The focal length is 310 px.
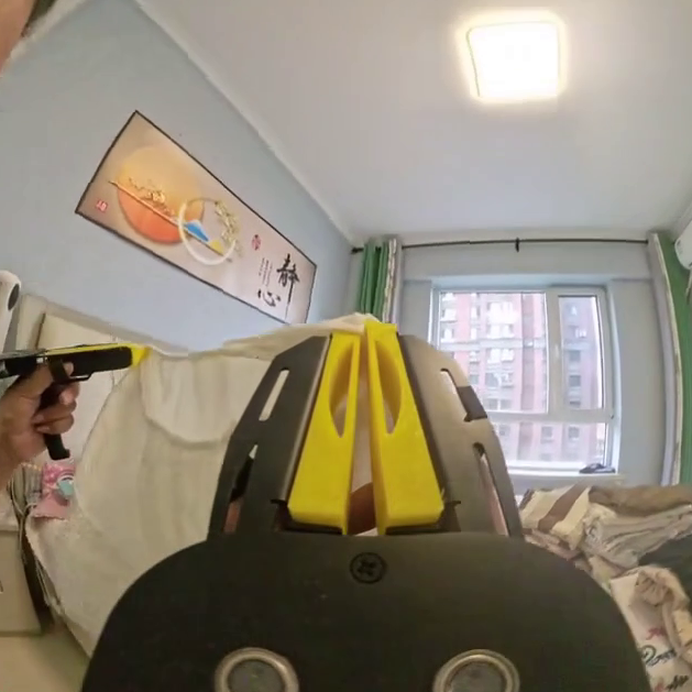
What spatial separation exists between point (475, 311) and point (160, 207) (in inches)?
129.15

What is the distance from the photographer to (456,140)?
2.04 meters

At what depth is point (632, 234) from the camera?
232.6 centimetres

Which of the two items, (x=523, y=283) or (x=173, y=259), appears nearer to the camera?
(x=173, y=259)

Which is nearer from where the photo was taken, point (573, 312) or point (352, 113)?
point (352, 113)

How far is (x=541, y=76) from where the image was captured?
3.999 feet

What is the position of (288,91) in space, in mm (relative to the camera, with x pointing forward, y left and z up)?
(1838, 468, 1898)

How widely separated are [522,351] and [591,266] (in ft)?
4.09

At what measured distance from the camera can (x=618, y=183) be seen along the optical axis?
1.84m

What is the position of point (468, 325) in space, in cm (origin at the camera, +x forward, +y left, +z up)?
(344.1, -143.2, 24.1)

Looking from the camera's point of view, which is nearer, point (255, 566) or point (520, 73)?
point (255, 566)

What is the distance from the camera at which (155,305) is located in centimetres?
168.1

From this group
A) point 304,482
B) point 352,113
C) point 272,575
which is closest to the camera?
point 272,575

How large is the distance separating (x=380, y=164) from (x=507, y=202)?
131.1cm

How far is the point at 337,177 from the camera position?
2757mm

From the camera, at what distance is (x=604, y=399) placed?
259.6 cm

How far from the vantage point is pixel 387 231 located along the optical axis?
137.20 inches

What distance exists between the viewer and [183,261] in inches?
72.06

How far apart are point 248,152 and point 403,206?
64.37 inches

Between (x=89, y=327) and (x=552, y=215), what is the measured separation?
150.90 inches

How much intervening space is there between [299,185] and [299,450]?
3.26 metres

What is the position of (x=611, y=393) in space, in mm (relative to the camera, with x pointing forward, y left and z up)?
(2562, -2855, -552)

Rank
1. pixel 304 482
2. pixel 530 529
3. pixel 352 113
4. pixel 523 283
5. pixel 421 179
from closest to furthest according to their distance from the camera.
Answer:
pixel 304 482 < pixel 530 529 < pixel 352 113 < pixel 421 179 < pixel 523 283
